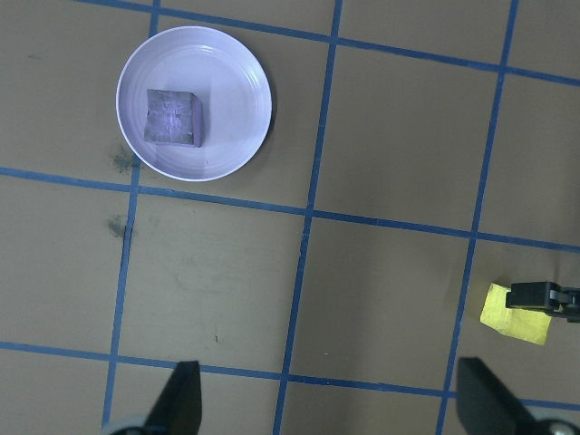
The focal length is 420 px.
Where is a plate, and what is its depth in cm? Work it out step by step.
Position in the image: (200, 61)
Endpoints: (116, 103), (271, 103)
Size in pixels = 271 - 116 = 155 px
Physical size ~ 19.9 cm
Distance from the camera = focal length * physical size / size in pixels = 420 * 19.9 / 155 = 53.9 cm
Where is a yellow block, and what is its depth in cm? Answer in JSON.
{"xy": [526, 325], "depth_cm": 55.2}
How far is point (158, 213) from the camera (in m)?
0.572
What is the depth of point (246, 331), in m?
0.590
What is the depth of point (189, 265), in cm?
58.0
